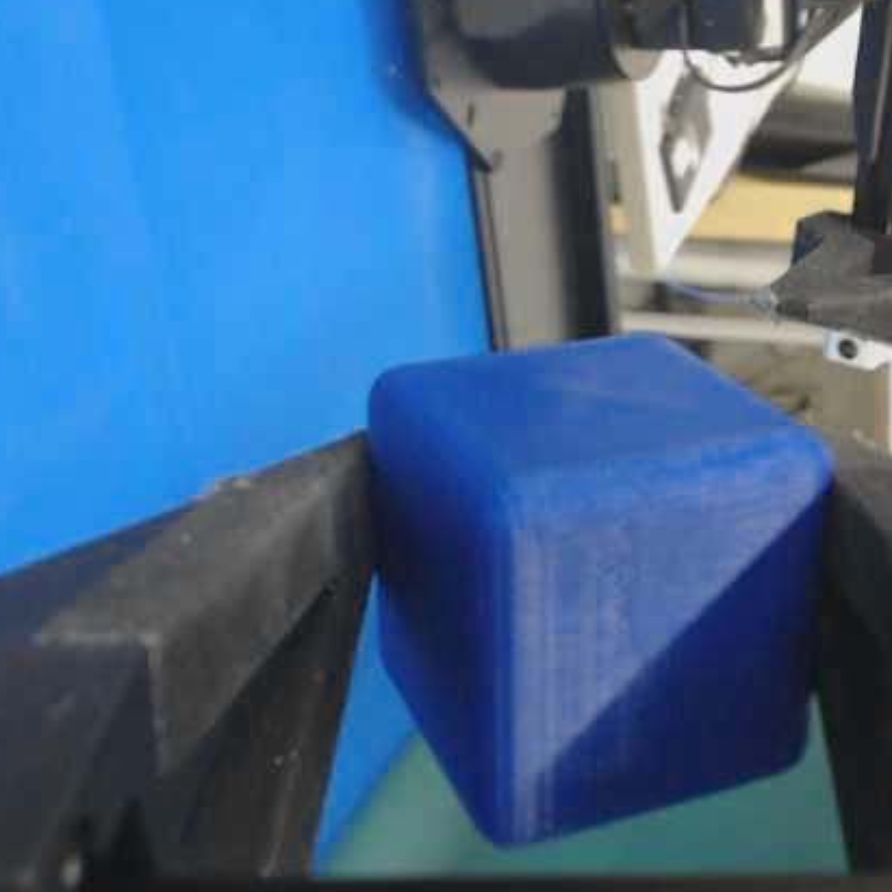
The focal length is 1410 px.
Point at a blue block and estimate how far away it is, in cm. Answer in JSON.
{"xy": [600, 515], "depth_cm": 12.5}
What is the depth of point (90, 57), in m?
0.46
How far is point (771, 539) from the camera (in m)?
0.13
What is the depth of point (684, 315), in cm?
273.1
